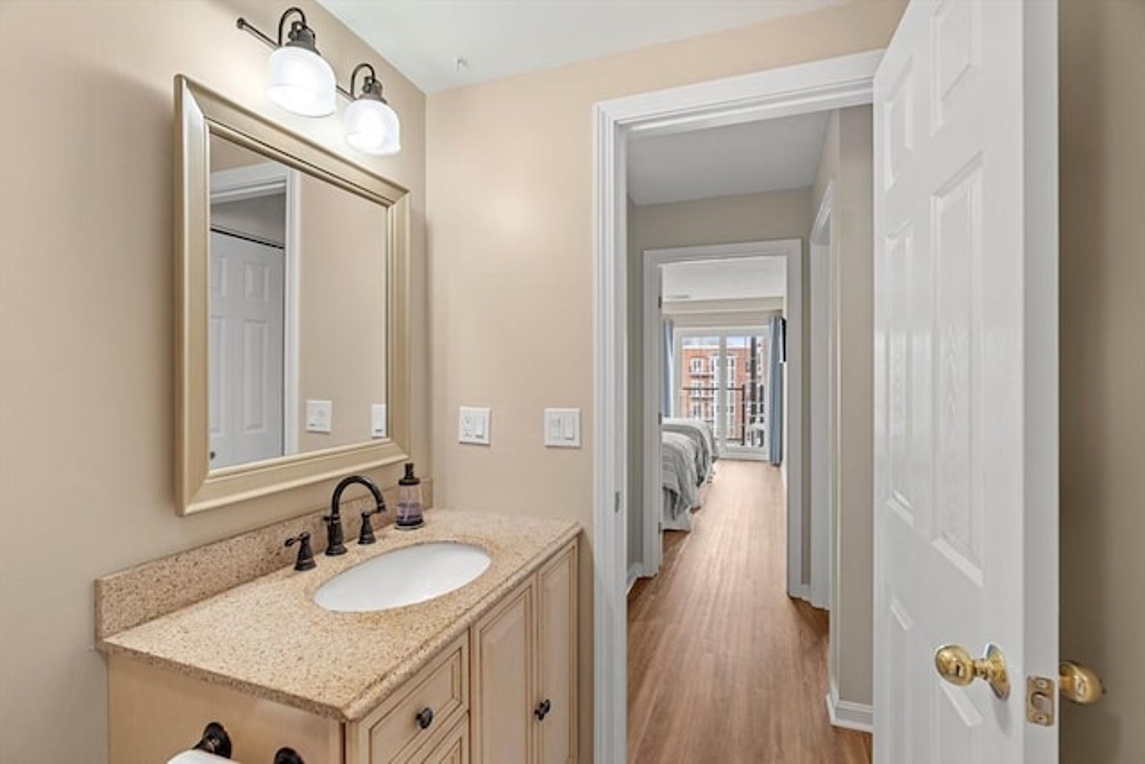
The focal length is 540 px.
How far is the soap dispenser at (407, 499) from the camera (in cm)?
161.9
